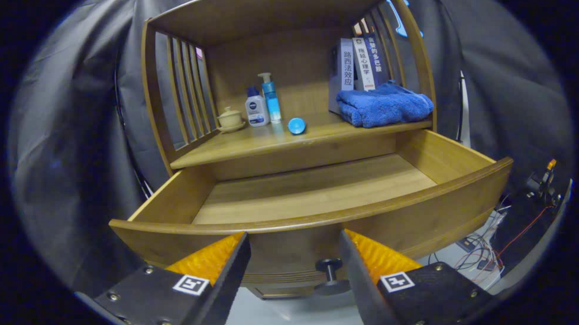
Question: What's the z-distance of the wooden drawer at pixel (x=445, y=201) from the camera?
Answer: Roughly 13.2 centimeters from the viewpoint.

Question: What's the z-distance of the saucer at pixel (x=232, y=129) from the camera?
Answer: Roughly 56.9 centimeters from the viewpoint.

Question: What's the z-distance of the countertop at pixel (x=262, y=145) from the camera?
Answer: Roughly 33.2 centimeters from the viewpoint.

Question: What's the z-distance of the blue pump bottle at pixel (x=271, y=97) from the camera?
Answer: Roughly 55.9 centimeters from the viewpoint.

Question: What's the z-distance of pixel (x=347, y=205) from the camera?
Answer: Roughly 31.3 centimeters from the viewpoint.

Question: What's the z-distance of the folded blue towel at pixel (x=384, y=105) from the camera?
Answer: Roughly 29.3 centimeters from the viewpoint.

